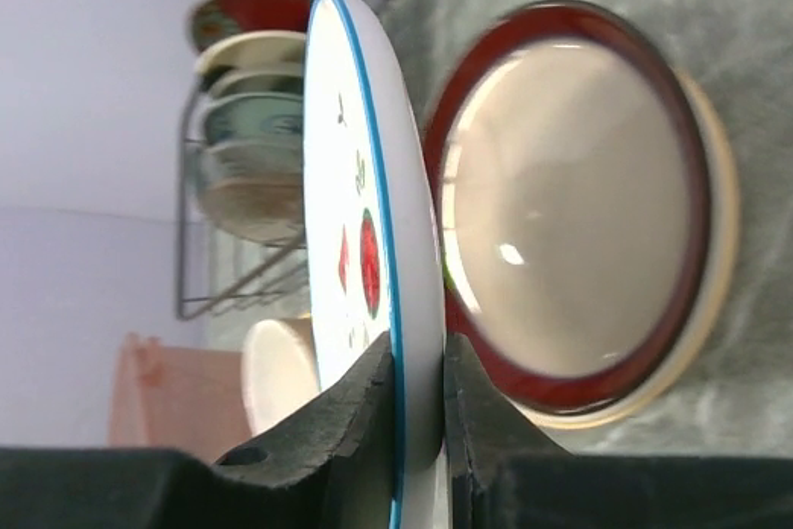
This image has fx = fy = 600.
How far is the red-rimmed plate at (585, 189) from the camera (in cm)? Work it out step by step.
True size ≈ 19.2 cm
Edge pixels: (557, 1), (614, 418)
Size in the image = √((614 - 557)² + (418 - 1)²) = 421 px
Distance from the camera = focal length × true size / size in the image = 600 × 19.2 / 421 = 27.4 cm
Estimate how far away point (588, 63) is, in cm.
26.9
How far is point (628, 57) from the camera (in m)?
0.251
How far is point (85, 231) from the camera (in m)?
1.020
